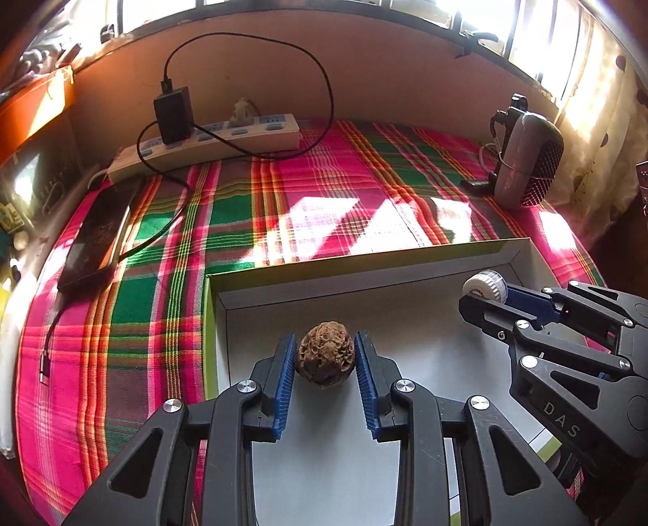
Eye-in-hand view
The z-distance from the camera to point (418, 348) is 135 mm.
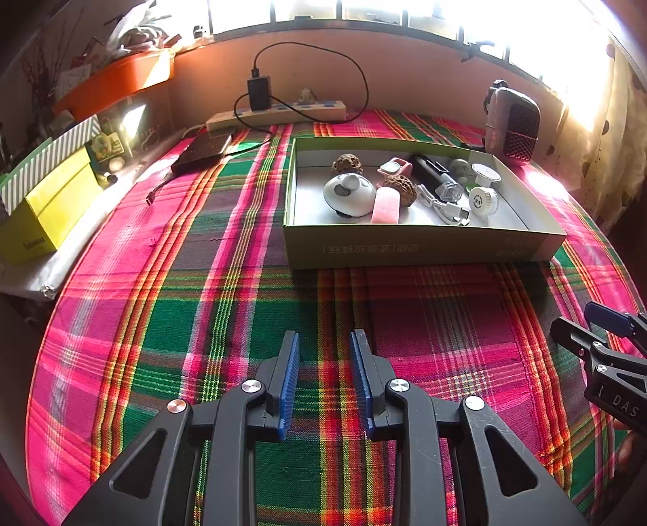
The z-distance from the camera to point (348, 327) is 134 mm.
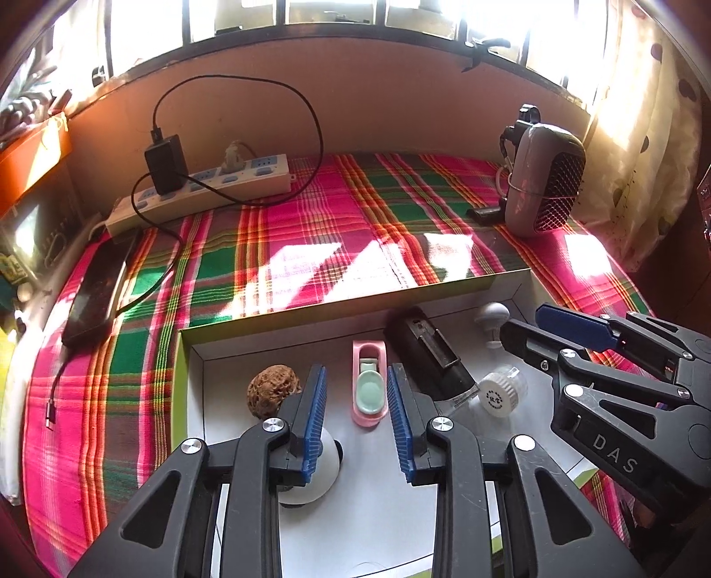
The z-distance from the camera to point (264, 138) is 336 mm.
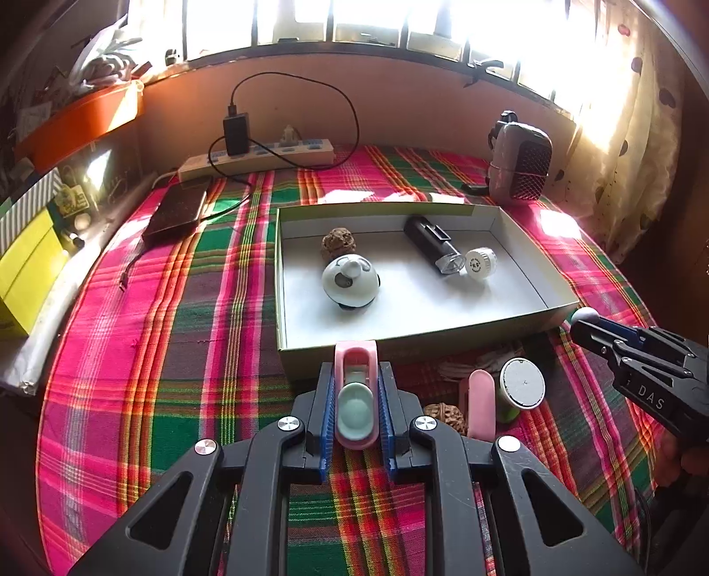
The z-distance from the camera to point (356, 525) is 105 mm.
